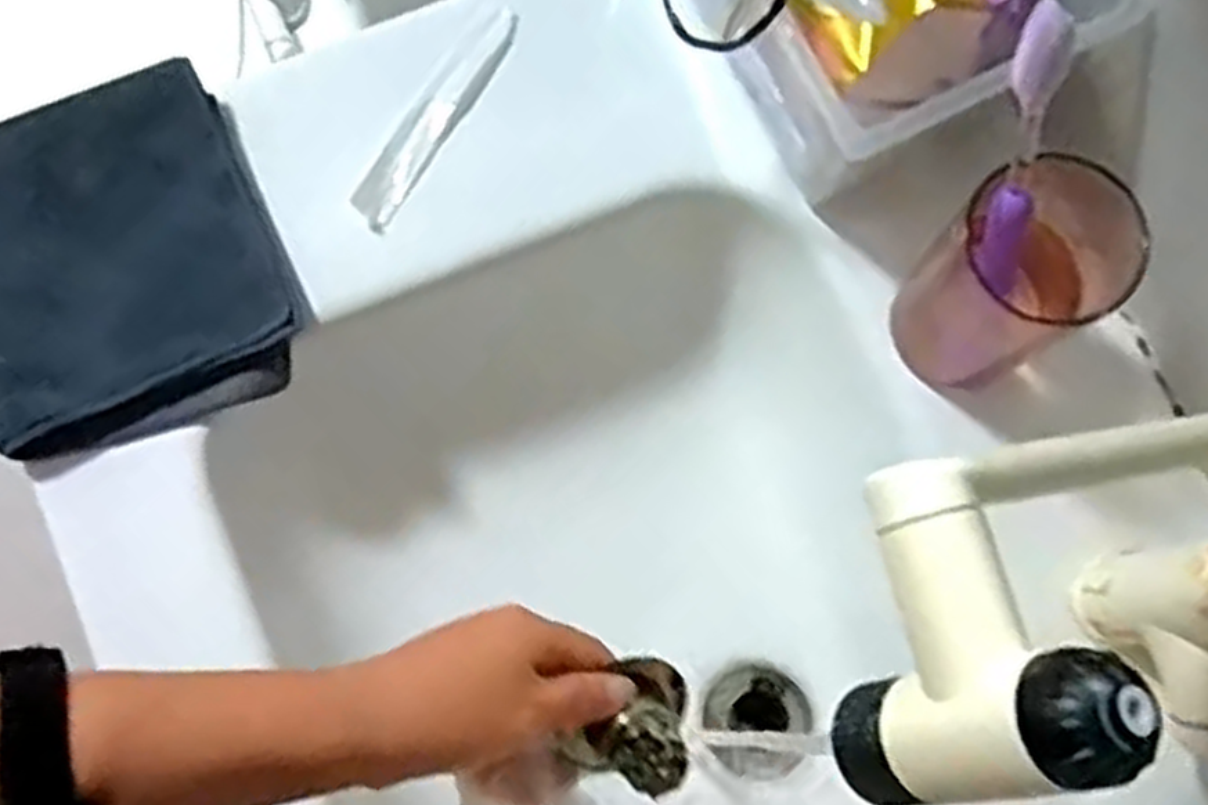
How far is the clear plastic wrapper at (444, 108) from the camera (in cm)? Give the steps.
Opposite edges: (507, 8), (365, 220)
Real size ~ 12.7 cm
Apparent size = sqrt((507 - 365)**2 + (220 - 8)**2) = 255 px
Focal length ~ 1110 px
Distance = focal length * real size / apparent size = 1110 * 12.7 / 255 = 55.3 cm
